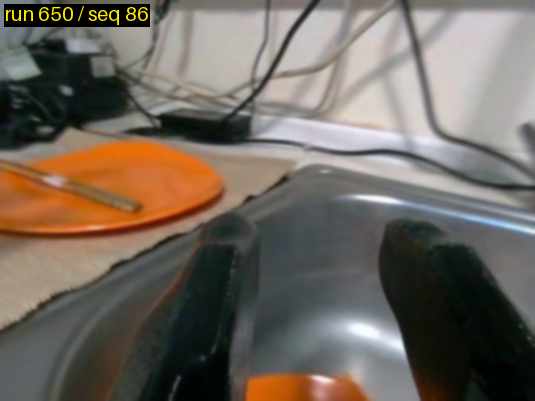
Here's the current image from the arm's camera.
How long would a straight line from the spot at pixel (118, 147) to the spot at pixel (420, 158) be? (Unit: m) 0.362 m
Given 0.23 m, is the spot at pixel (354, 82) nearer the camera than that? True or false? False
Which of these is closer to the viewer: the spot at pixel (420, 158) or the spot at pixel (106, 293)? The spot at pixel (106, 293)
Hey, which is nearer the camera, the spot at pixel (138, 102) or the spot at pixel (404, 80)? The spot at pixel (404, 80)
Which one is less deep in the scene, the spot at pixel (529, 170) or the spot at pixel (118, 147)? The spot at pixel (529, 170)
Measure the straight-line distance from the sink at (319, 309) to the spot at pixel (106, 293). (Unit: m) 0.249 m
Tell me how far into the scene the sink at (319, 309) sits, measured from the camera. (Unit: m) 0.452 m
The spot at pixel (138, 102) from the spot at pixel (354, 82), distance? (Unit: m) 0.405 m
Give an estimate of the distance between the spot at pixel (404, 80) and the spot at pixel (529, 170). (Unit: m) 0.167 m
